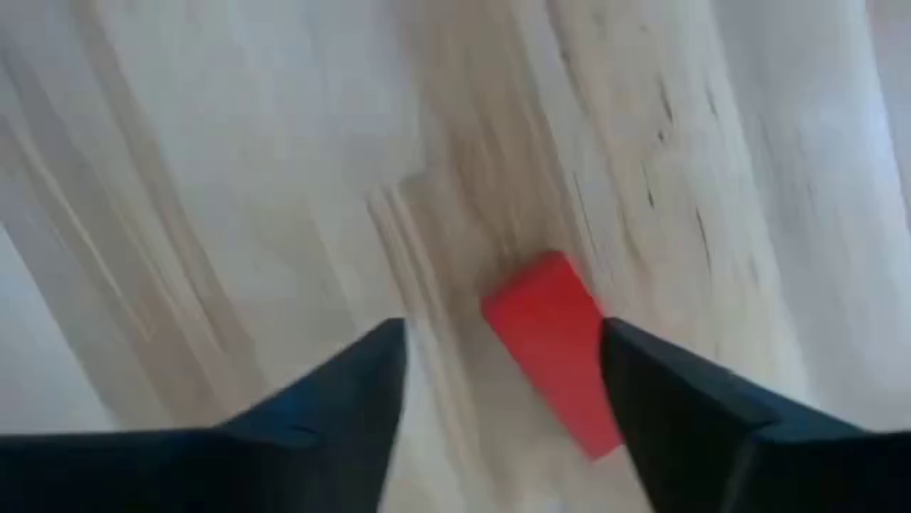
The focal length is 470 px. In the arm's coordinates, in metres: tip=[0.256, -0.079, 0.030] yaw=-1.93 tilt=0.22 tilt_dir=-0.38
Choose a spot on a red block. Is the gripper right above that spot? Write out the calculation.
Red block: pixel (553, 351)
Spot straight below the gripper: (499, 302)
Gap right in the picture ≈ 0.016 m
Gap up in the picture ≈ -0.015 m
Picture right, in the arm's axes = (cos(yaw), sin(yaw)) = (cos(-1.93), sin(-1.93)) = (-0.352, -0.936)
Picture up, in the arm's axes = (-sin(yaw), cos(yaw)) = (0.936, -0.352)
Move = gap right × picture right + gap up × picture up = 0.016 × (-0.352, -0.936) + (-0.015) × (0.936, -0.352) = (-0.020, -0.010) m
New position = tip + move = (0.256, -0.079) + (-0.020, -0.010) = (0.236, -0.089) m
Length of the move = √((-0.020)² + (-0.010)²) = 0.022 m
Lined up (within 0.02 m)? 0.022 ≥ 0.02, so no
